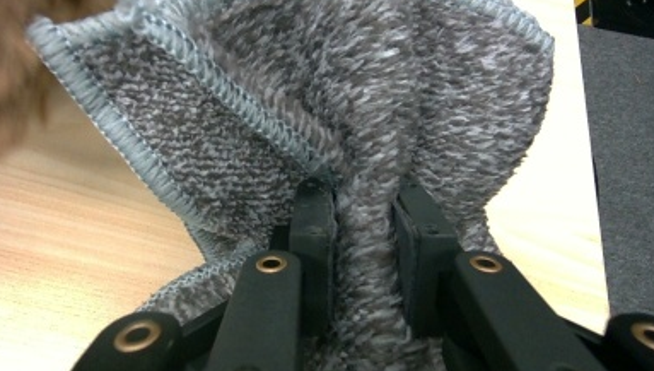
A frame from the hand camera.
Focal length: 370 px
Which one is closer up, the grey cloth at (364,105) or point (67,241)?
The grey cloth at (364,105) is nearer.
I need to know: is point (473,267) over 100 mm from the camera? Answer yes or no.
no
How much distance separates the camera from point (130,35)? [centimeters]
That's 8.3 cm.
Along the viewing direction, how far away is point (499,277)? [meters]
About 0.068 m.
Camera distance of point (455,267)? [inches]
It's 2.8 in away.
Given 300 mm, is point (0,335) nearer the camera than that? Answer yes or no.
yes
